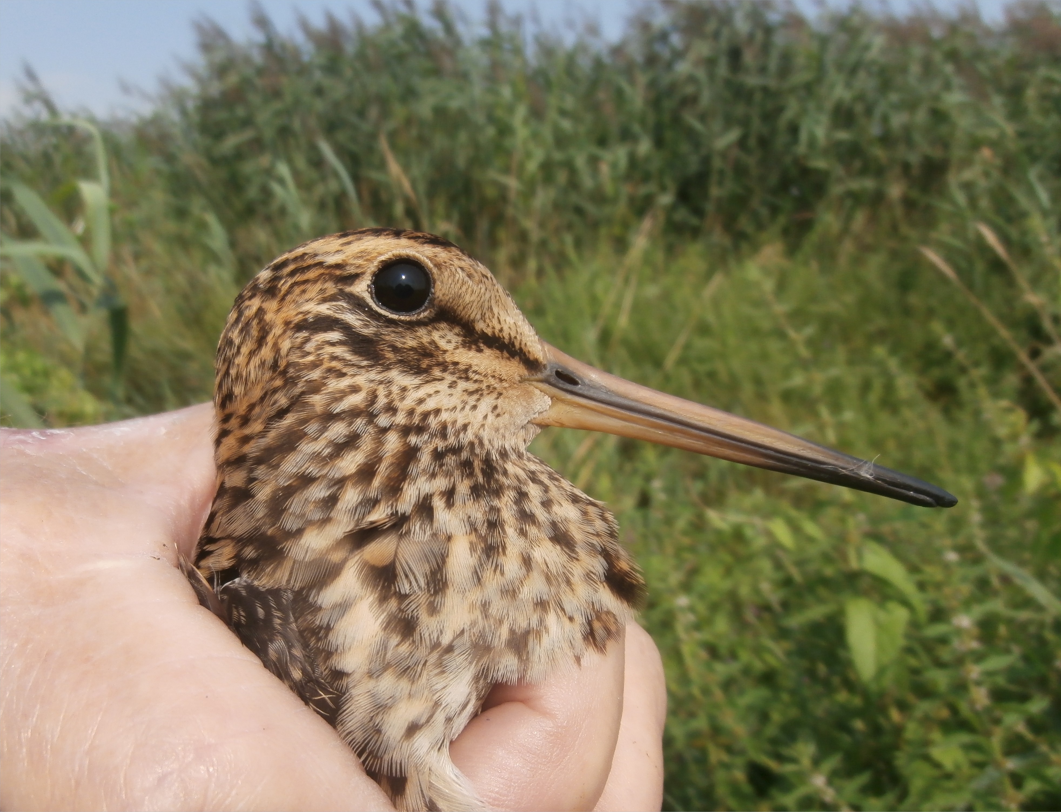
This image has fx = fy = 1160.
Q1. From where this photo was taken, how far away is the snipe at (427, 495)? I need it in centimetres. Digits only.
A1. 16.2

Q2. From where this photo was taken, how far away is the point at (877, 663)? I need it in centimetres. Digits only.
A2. 20.4

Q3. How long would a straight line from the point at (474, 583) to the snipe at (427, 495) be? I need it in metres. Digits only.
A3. 0.014

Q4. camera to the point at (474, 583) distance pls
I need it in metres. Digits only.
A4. 0.156

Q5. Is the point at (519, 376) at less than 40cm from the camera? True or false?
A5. True

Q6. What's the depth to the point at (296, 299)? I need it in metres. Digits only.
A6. 0.166

